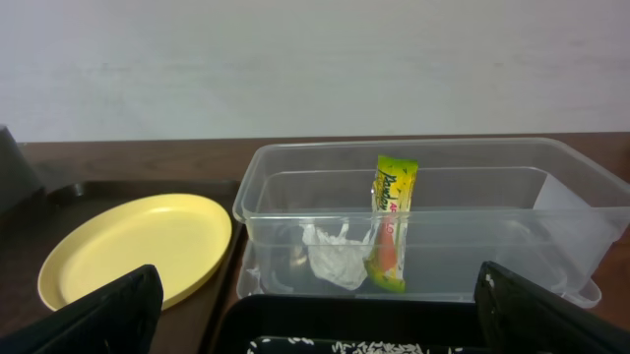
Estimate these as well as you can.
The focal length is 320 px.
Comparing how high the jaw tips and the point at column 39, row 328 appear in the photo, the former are higher.
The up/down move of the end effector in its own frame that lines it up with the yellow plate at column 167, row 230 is 0.148 m down.
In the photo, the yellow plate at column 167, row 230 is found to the left of the gripper.
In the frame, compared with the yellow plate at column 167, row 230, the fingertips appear lower.
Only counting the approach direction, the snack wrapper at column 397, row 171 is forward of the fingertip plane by 0.228 m.
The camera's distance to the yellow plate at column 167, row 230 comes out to 0.382 m.
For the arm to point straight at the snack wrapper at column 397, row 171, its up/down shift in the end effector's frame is 0.061 m down.
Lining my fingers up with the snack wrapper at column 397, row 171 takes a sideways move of 0.085 m to the right.
